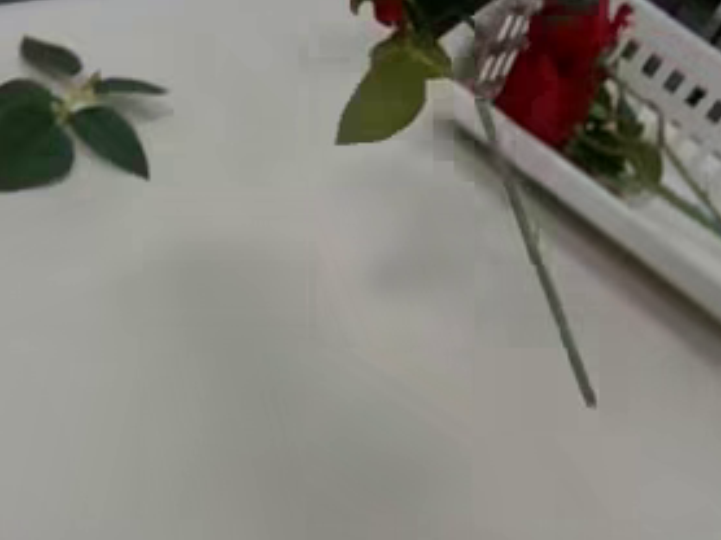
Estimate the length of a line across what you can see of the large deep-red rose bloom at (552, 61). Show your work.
Real size ≈ 6.7 cm
Edge pixels: (524, 49), (600, 82)
Size in pixels = √((600 − 524)² + (82 − 49)²) = 83 px
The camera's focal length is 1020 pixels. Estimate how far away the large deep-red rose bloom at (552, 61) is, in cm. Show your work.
Depth = focal length × real size ÷ size in pixels = 1020 × 6.7 ÷ 83 = 82.3 cm
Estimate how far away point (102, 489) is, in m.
0.399
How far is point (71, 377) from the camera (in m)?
0.435
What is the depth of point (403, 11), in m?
0.501
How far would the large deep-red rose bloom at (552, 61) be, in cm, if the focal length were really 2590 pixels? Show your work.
Depth = focal length × real size ÷ size in pixels = 2590 × 6.7 ÷ 83 = 209.1 cm
